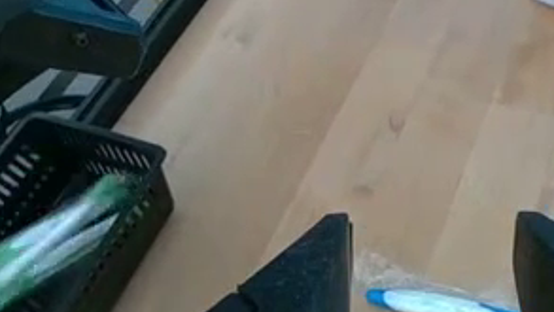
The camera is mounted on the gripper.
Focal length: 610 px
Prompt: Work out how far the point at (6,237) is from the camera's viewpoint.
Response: 41.1 cm.

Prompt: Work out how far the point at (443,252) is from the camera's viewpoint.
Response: 32.8 cm.

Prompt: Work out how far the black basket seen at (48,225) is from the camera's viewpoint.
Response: 38.6 cm.

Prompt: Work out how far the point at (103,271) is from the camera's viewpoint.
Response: 35.3 cm.

